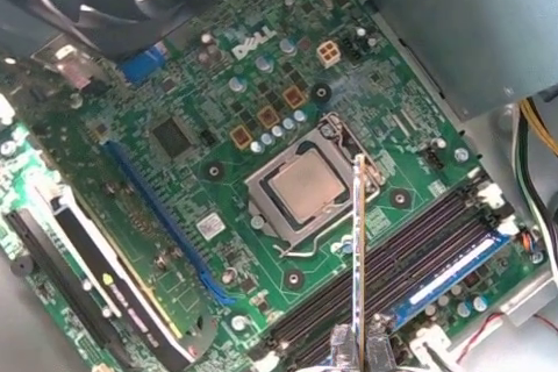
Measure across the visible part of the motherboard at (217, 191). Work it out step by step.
Real size ~ 25.1 cm
Endpoints: (11, 265), (443, 112)
Size in the image = sqrt((443 - 11)**2 + (265 - 112)**2) = 458 px
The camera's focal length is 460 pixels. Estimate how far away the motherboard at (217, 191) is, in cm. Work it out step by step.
Distance = focal length * real size / size in the image = 460 * 25.1 / 458 = 25.2 cm
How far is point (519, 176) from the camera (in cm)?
25.9
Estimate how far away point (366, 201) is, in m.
0.26
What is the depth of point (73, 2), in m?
0.16
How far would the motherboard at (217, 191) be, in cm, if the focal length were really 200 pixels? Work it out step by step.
Distance = focal length * real size / size in the image = 200 * 25.1 / 458 = 11.0 cm
